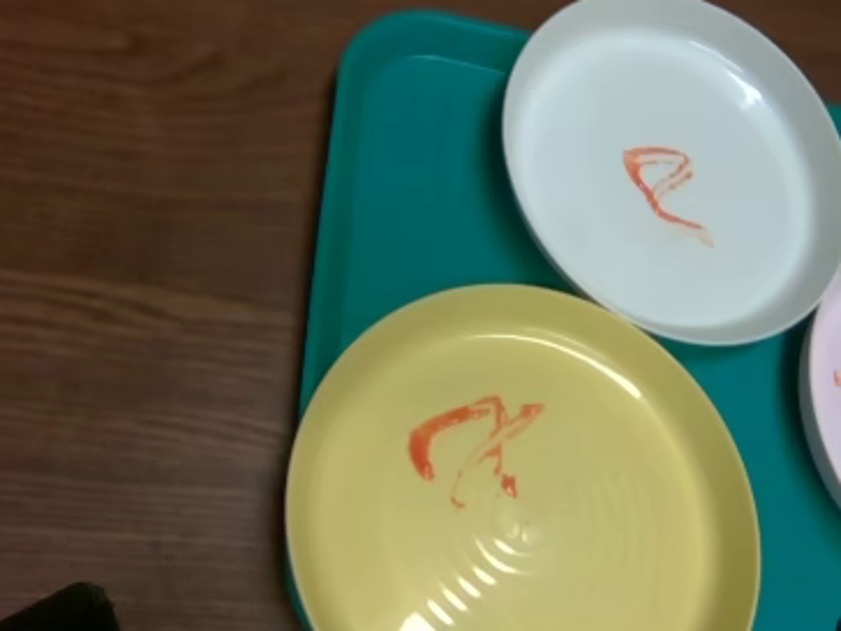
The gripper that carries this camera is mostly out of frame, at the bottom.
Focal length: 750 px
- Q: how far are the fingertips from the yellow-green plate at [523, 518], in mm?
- roughly 201 mm
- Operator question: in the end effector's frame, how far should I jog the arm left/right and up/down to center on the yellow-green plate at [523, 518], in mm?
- right: 18 mm, down: 113 mm
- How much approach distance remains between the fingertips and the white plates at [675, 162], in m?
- roughly 0.310 m
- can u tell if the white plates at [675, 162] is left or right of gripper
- right
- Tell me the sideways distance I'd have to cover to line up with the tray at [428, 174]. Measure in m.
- left: 0.023 m
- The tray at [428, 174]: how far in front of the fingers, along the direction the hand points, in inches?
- roughly 11.0 in
